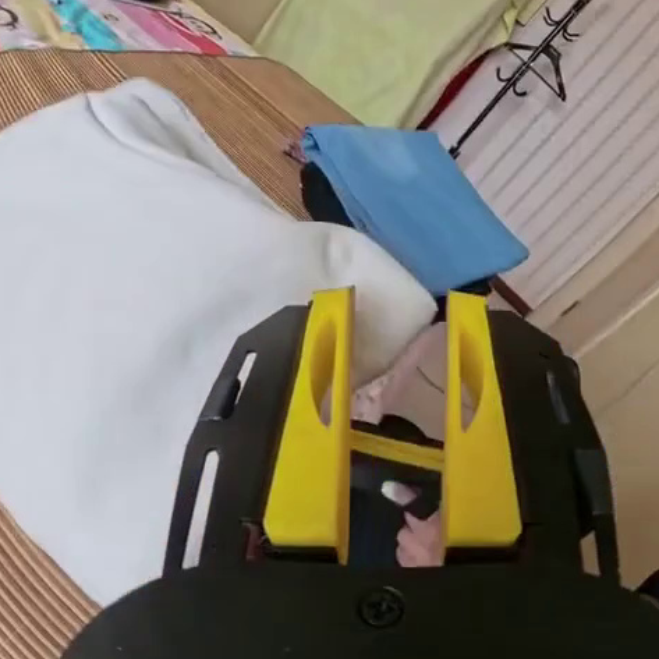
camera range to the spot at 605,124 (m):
1.53
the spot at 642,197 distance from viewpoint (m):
1.59
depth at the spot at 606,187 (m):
1.67
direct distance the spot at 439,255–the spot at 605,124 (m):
1.86
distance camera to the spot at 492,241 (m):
0.59
